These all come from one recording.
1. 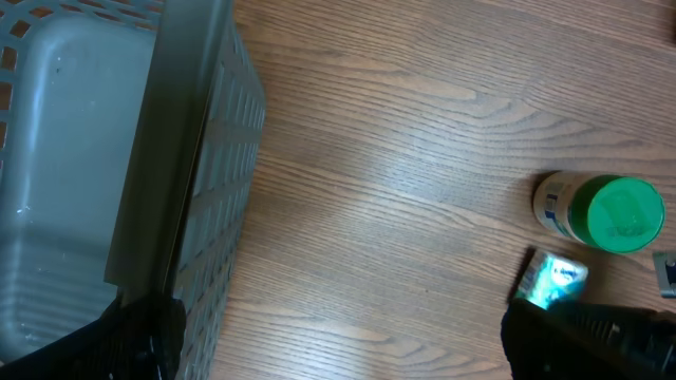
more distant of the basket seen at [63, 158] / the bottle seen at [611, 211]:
basket
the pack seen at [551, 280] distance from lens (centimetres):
36.5
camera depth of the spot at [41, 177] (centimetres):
35.7
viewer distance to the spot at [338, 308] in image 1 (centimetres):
38.9
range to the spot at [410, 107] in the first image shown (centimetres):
36.3
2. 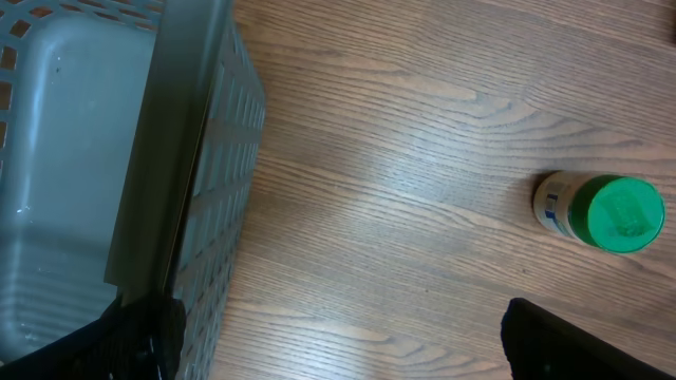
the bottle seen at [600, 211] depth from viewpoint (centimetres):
28.6
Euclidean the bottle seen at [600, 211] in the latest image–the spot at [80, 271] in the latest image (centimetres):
51.8
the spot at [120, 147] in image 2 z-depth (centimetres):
36.0
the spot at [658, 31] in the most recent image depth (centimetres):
35.3
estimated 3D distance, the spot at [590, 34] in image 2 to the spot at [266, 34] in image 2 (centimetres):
33.6
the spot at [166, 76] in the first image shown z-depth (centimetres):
9.7
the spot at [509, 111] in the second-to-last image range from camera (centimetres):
36.2
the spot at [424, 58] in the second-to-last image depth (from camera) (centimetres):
35.8
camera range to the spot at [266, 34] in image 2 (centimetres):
35.2
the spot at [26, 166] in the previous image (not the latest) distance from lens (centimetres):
35.3
